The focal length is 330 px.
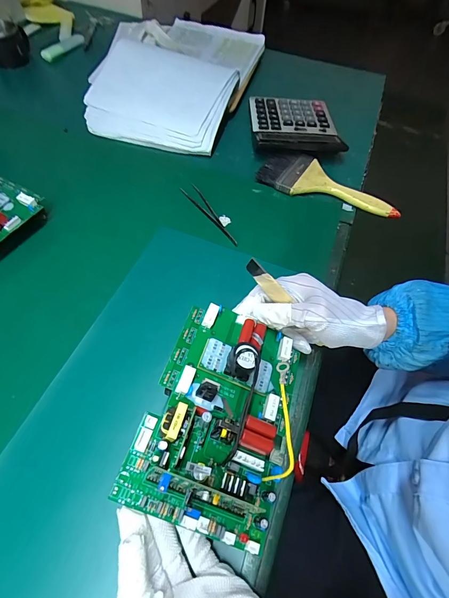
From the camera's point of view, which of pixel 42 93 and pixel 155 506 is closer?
pixel 155 506

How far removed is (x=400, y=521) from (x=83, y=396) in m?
0.35

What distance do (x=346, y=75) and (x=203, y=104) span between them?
42.2cm

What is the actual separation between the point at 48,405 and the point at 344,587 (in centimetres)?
35.6

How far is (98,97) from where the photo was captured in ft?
1.82

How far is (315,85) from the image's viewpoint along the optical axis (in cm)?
82.5

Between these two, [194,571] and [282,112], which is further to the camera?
[282,112]

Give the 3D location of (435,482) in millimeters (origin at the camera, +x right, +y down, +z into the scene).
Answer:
(169, 147, 263)

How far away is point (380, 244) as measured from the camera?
130.2 cm

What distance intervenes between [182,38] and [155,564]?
0.92 meters

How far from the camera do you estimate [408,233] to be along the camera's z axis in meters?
1.30

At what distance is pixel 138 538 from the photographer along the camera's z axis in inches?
8.25

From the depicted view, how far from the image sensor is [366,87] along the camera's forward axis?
77.8 centimetres

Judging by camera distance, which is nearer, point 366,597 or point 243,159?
point 366,597

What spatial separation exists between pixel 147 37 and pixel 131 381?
688 mm

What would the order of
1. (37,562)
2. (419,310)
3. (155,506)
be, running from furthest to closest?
(419,310) > (37,562) > (155,506)

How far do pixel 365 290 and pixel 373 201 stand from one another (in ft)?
3.18

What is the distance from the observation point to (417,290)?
1.114 ft

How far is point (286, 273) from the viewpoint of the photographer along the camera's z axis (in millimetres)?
422

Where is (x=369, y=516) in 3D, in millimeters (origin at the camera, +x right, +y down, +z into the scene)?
(166, 249, 376)

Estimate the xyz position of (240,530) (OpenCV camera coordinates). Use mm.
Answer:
(12, 168, 238)

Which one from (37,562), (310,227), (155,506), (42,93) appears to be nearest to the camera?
(155,506)

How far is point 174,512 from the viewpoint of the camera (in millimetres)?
230
